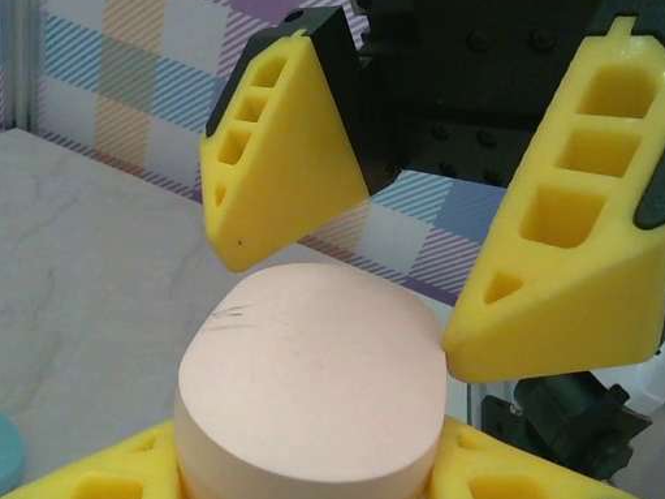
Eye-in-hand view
camera-nearest of the spot at [409, 263] and the spot at [285, 48]: The spot at [285, 48]
distance from camera to the spot at [549, 134]: 9.1 centimetres
the spot at [409, 263] distance from the spot at [73, 300]: 45.8 centimetres
the spot at [91, 434]/the spot at [73, 300] closer to camera: The spot at [91, 434]
the spot at [181, 142] depth: 75.3 centimetres
the spot at [358, 398] z distance from camera: 6.9 centimetres
